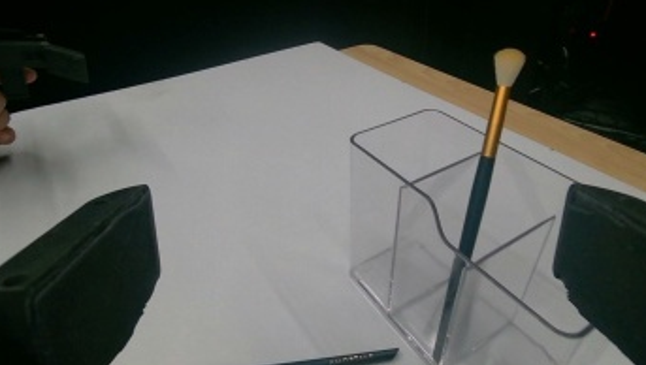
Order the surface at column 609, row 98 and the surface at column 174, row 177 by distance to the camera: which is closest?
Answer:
The surface at column 174, row 177.
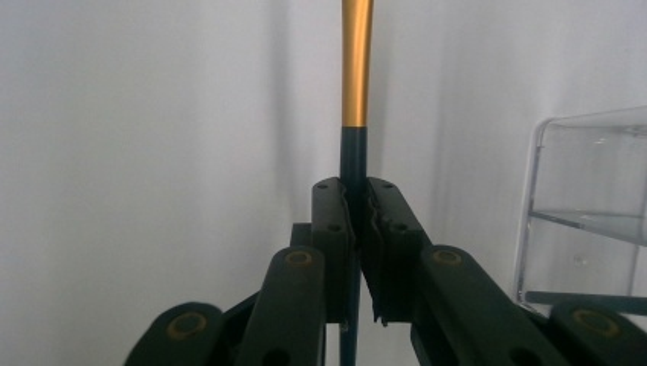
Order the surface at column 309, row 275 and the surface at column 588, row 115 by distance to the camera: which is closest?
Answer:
The surface at column 309, row 275.
